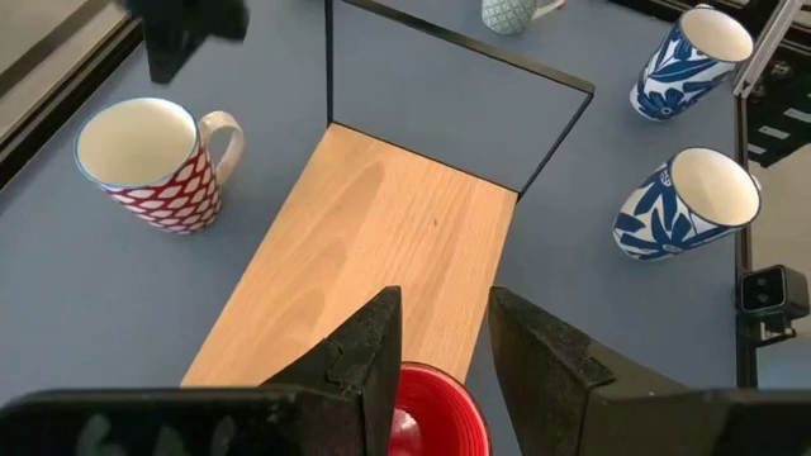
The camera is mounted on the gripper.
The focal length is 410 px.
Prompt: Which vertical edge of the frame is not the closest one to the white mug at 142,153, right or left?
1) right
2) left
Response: 1

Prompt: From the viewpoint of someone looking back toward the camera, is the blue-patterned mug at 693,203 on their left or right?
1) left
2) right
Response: 1

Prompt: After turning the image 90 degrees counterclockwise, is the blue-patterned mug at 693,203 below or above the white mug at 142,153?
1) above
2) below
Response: 1

